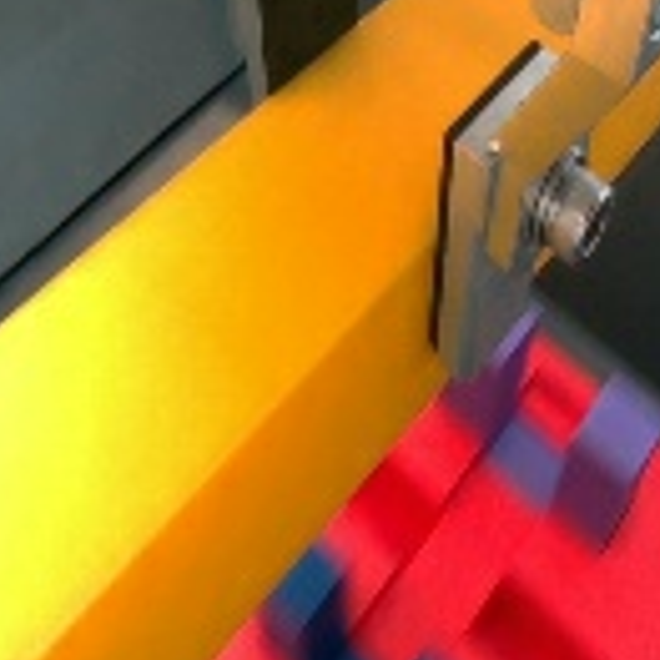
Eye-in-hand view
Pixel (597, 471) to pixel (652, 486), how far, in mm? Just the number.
66
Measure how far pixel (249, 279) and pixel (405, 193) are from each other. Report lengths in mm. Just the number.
29
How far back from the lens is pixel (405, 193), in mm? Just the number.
133
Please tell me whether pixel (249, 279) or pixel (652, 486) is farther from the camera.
pixel (652, 486)
